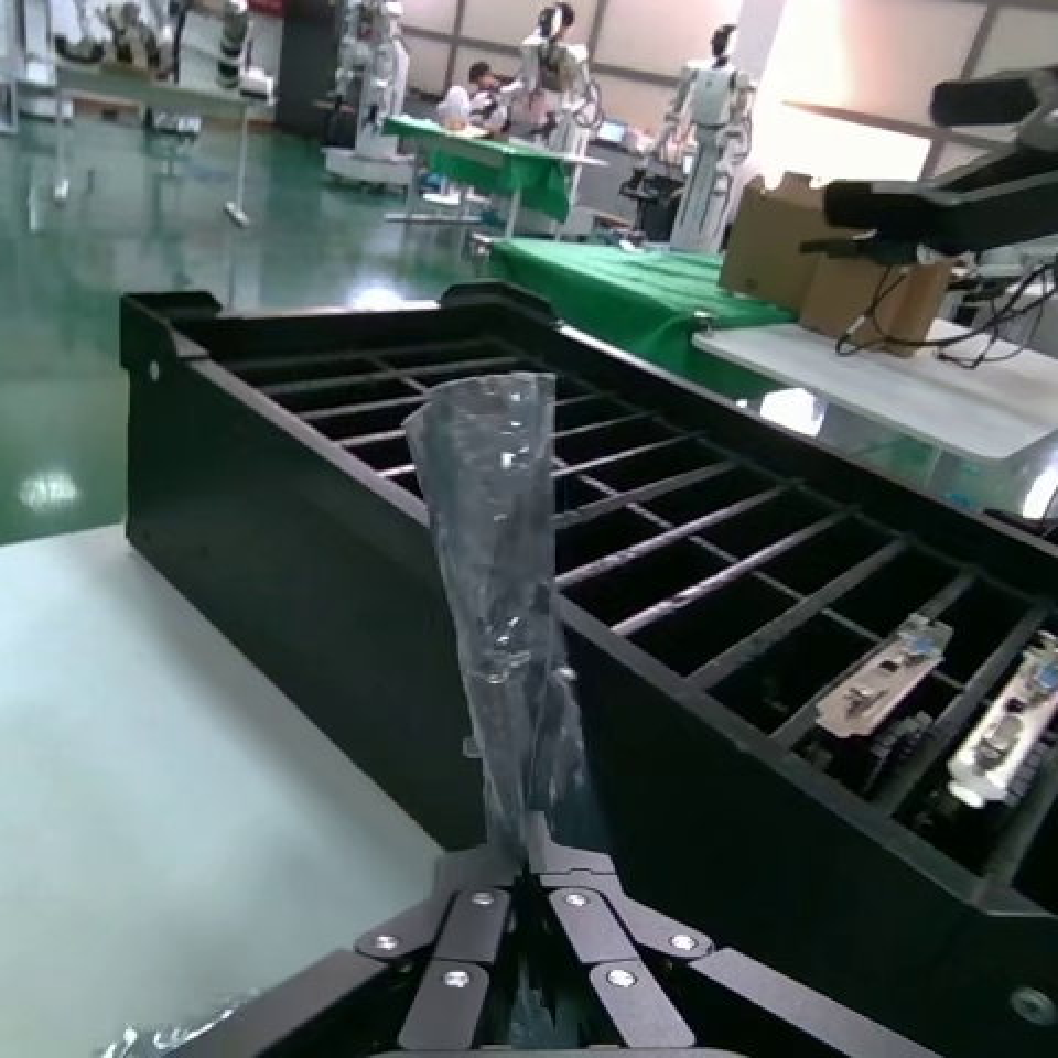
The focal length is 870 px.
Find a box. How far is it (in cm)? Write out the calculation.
Position in the image: (843, 287)
Opposite edges: (810, 286), (937, 311)
Size in the image = √((937 − 810)² + (311 − 286)²) = 129 px
Actual size ≈ 26.1 cm
Depth = focal length × actual size / size in the image = 870 × 26.1 / 129 = 176.0 cm
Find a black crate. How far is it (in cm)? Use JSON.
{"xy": [721, 571], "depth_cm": 43.1}
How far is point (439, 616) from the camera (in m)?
0.362
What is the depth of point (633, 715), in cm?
30.2
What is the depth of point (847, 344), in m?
1.741
